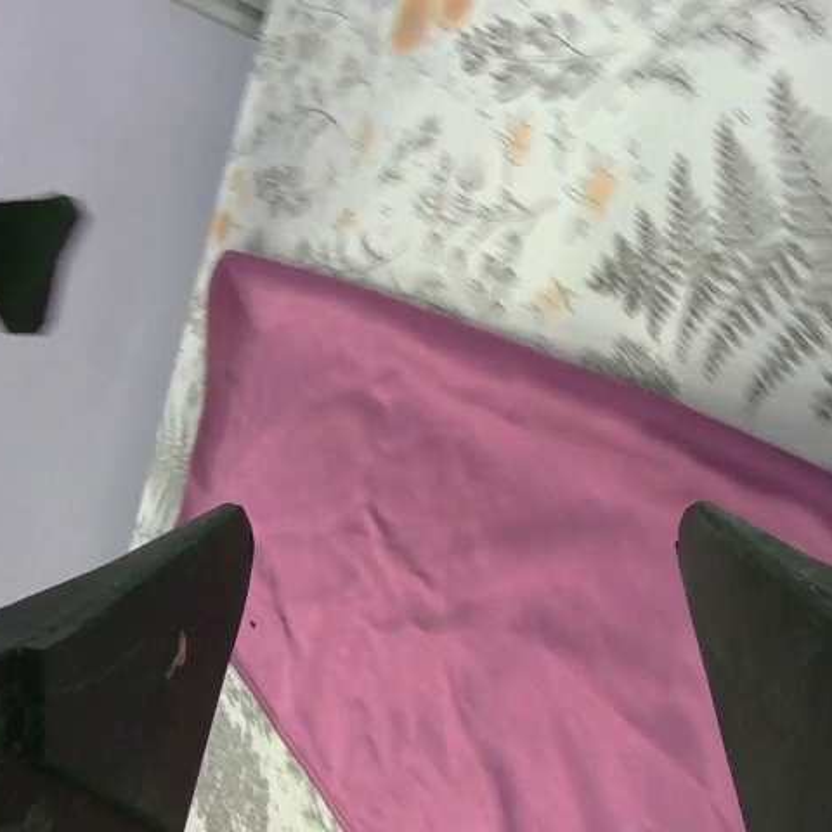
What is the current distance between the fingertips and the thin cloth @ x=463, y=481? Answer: about 164 millimetres
